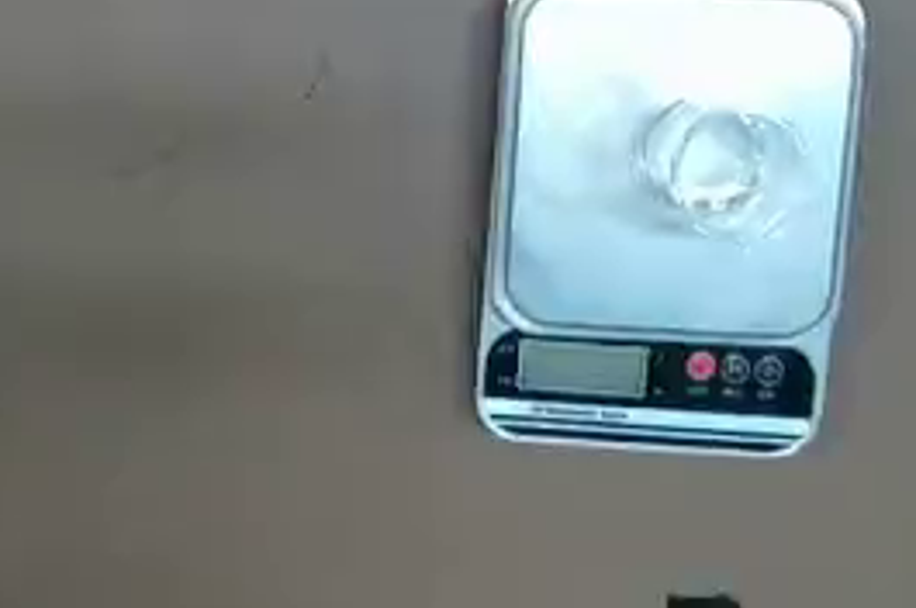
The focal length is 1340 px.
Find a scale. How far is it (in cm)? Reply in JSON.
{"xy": [679, 105], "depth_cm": 53.5}
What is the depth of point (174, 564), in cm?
59.3
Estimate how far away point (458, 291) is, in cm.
57.9
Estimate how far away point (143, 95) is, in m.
0.57
